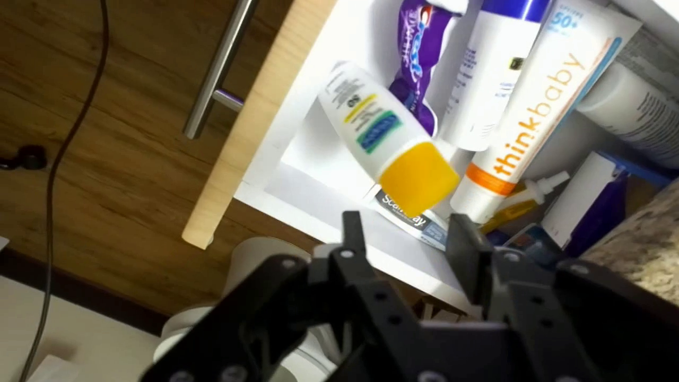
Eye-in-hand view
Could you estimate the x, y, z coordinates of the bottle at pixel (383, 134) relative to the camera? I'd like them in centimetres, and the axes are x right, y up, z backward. (2.6, 3.4, -22.6)
